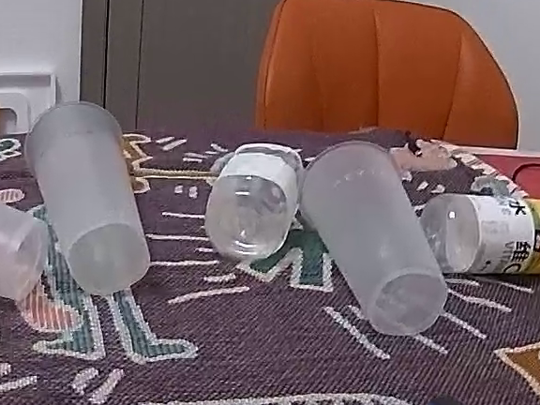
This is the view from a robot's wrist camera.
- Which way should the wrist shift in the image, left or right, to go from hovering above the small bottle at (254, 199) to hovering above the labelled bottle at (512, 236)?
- Right.
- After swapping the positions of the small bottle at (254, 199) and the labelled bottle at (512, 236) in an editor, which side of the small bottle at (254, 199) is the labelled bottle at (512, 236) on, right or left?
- Left.
